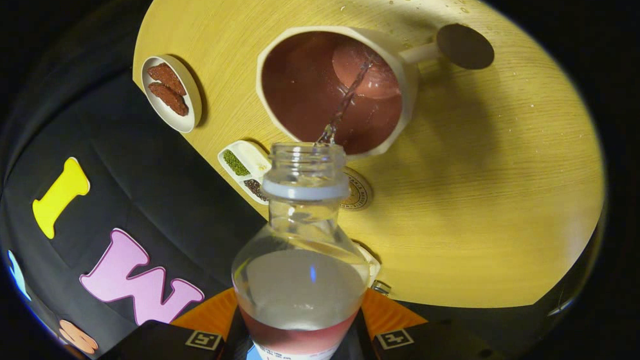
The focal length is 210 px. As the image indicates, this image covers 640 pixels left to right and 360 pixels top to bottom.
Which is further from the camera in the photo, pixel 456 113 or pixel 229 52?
pixel 229 52

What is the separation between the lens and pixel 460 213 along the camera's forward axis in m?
0.219

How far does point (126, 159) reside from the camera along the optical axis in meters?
0.430

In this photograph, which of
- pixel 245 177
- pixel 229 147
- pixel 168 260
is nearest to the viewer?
pixel 229 147

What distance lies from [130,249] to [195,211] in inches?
9.99

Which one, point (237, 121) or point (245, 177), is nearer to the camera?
point (237, 121)

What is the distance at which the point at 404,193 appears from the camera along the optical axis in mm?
250

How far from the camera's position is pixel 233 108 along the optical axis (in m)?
0.281

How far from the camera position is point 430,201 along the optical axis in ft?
0.776

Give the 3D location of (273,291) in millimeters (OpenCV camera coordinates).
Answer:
(-17, 49, 69)

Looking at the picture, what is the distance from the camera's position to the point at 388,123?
12.2cm

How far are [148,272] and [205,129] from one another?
48.6 cm

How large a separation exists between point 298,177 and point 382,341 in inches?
3.35

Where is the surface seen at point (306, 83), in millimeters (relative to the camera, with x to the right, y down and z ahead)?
(-9, -83, 142)

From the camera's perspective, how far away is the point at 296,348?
69 millimetres

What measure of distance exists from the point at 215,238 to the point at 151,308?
358 millimetres

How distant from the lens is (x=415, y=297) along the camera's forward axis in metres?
0.481
